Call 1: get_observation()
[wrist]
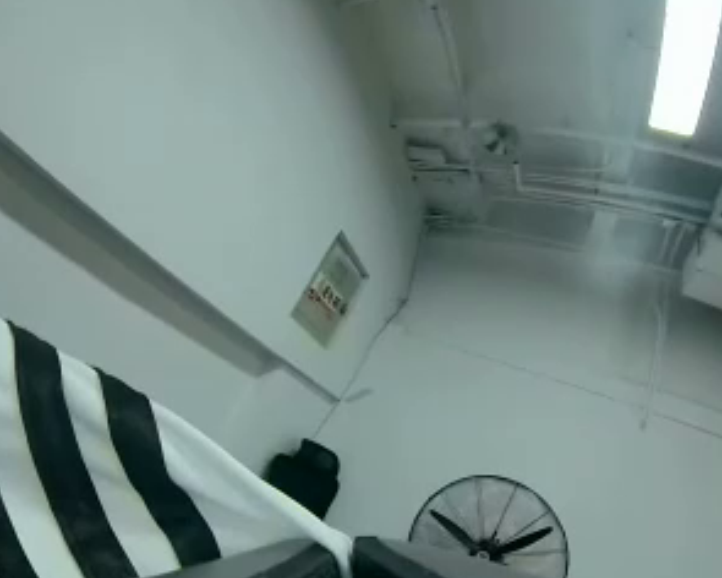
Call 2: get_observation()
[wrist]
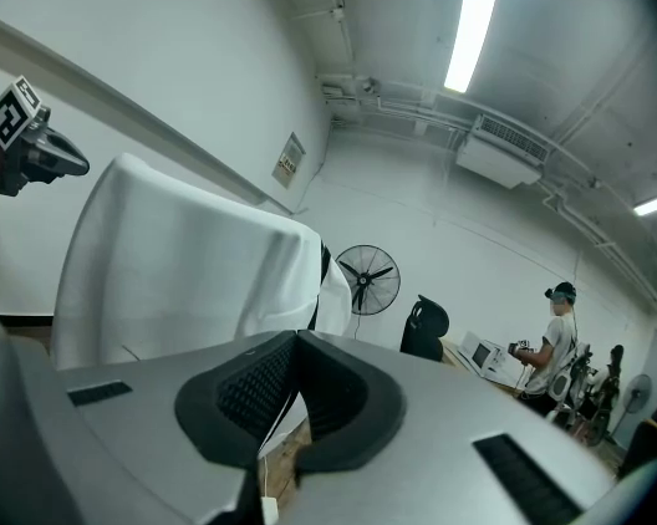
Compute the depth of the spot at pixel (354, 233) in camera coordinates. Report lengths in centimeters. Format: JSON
{"answer_cm": 252}

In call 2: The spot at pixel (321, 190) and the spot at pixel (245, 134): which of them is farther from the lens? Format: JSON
{"answer": "spot at pixel (321, 190)"}

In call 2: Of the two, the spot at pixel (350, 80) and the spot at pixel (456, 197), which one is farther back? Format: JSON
{"answer": "spot at pixel (456, 197)"}

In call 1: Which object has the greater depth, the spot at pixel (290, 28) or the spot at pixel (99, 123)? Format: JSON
{"answer": "spot at pixel (290, 28)"}

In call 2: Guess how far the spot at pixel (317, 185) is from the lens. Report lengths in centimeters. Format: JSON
{"answer_cm": 262}

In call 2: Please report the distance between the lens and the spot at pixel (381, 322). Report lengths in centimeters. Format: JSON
{"answer_cm": 243}

